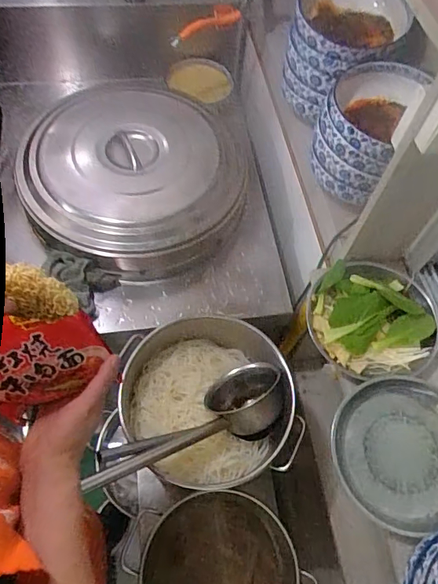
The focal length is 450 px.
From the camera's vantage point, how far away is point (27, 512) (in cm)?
43.0

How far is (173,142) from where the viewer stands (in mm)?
940

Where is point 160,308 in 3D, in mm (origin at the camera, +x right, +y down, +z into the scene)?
(-115, 32, 886)

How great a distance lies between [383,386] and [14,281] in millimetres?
531

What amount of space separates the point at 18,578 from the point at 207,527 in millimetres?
543

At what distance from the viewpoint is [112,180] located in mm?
895

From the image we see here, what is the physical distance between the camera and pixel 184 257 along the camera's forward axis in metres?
0.881

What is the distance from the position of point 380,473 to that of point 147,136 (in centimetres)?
74.8

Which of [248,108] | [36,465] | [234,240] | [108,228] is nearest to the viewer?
[36,465]

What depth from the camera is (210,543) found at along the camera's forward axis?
0.829m

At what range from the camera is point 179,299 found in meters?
0.902

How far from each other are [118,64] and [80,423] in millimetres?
1079

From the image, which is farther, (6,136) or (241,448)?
(6,136)

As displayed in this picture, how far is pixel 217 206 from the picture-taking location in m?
0.927

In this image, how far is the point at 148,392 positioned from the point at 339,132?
0.572 m

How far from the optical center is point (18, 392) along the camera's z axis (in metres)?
0.483

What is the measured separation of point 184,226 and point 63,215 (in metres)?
0.226

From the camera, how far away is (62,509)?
16.77 inches

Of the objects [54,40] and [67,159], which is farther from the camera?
[54,40]

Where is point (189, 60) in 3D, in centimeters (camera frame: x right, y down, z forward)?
(-7.4, -58.1, 113.0)

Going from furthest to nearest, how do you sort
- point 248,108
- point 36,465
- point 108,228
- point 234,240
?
point 248,108
point 234,240
point 108,228
point 36,465

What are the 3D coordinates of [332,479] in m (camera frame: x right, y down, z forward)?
(0.253, 0.419, 1.005)

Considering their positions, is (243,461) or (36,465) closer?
(36,465)
